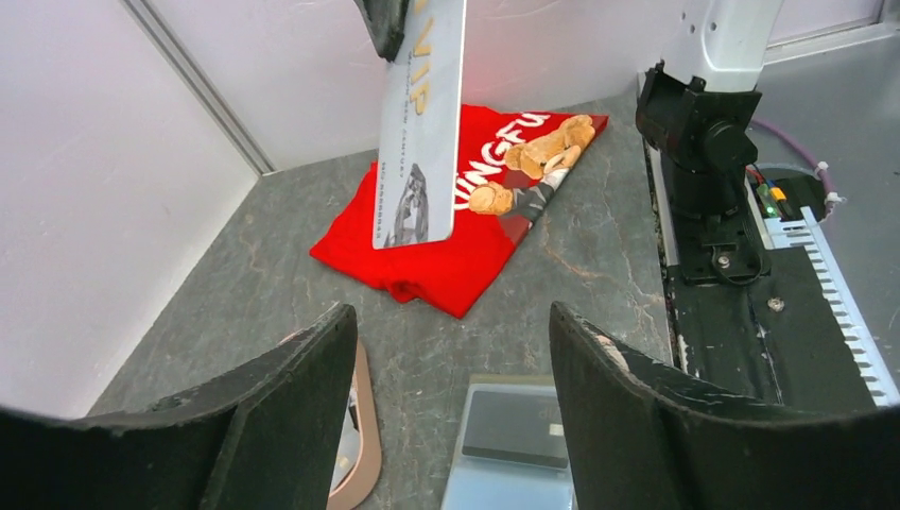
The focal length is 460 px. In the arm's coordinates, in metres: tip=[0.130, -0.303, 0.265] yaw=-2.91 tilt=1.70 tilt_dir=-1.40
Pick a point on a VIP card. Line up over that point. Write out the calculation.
VIP card: pixel (422, 95)
Where the gripper would land: (451, 313)
Gap right in the image ≈ 0.017 m (as if seen from straight overhead; perspective puts the point's pixel left of the landing spot)
Gap up in the image ≈ 0.025 m
Image right, in the arm's axes = (cos(yaw), sin(yaw)) = (cos(-2.91), sin(-2.91)) = (-0.973, -0.230)
Image up, in the arm's axes = (-sin(yaw), cos(yaw)) = (0.230, -0.973)
Move = gap right · image right + gap up · image up = 0.017 · (-0.973, -0.230) + 0.025 · (0.230, -0.973) = (-0.011, -0.028) m
New position = tip + move = (0.130, -0.303) + (-0.011, -0.028) = (0.119, -0.331) m
Length of the move = √((-0.011)² + (-0.028)²) = 0.030 m
Lined up already (within 0.02 m)? 0.030 ≥ 0.02, so no
